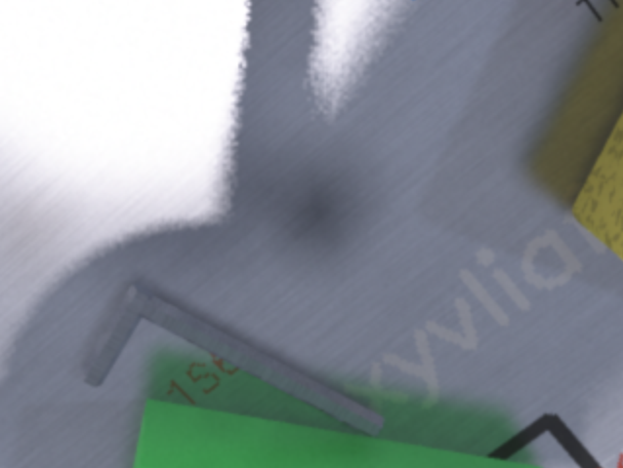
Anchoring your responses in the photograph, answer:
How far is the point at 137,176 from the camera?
20.9cm

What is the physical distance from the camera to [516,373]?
0.231m

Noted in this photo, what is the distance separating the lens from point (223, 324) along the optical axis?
0.221 m

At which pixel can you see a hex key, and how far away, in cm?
(223, 350), 21.7 cm

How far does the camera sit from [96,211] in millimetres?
210
